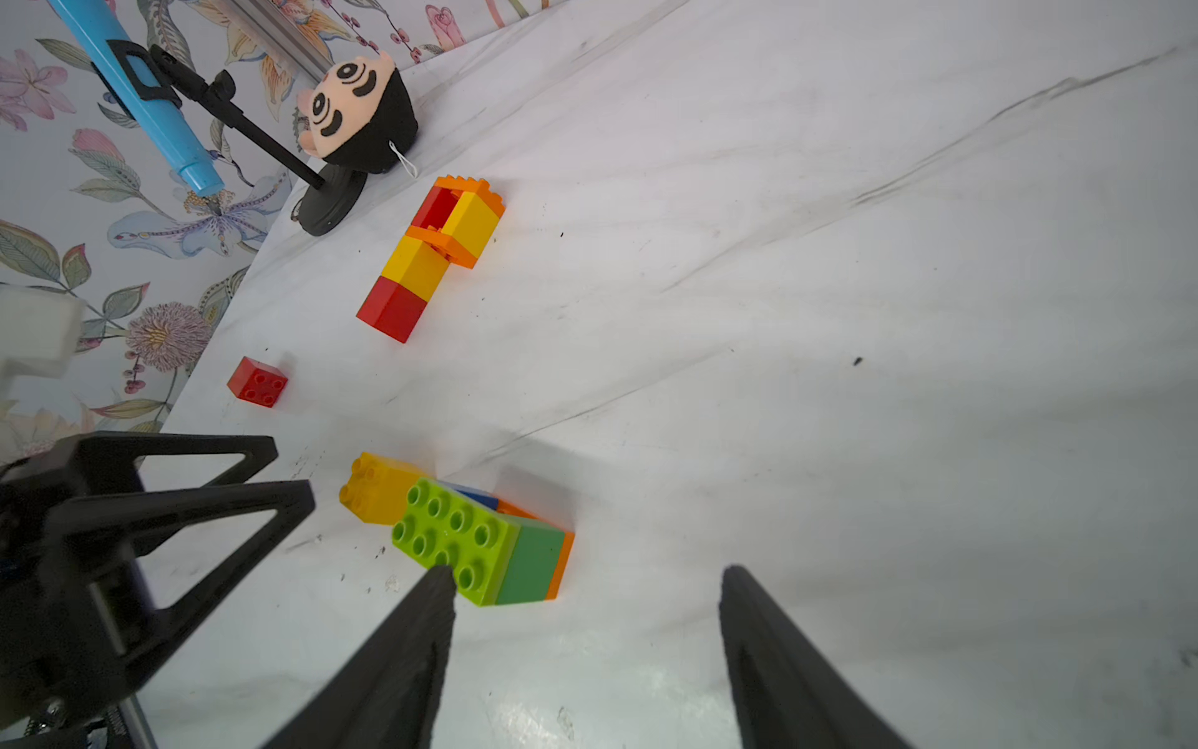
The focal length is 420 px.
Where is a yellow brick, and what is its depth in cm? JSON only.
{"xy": [418, 266], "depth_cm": 34.5}
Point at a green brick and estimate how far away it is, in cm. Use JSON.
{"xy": [447, 532], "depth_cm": 18.9}
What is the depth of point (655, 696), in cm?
17.8
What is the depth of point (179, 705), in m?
0.327
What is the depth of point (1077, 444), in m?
0.145
